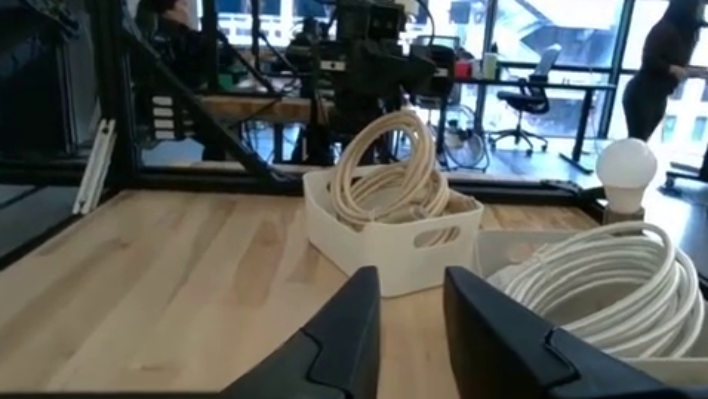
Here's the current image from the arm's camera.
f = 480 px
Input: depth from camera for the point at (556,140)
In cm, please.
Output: 424 cm
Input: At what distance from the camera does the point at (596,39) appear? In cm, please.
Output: 407 cm
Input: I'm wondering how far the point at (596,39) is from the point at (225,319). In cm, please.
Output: 450 cm
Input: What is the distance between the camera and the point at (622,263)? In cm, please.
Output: 40 cm
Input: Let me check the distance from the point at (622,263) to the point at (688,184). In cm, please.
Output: 439 cm
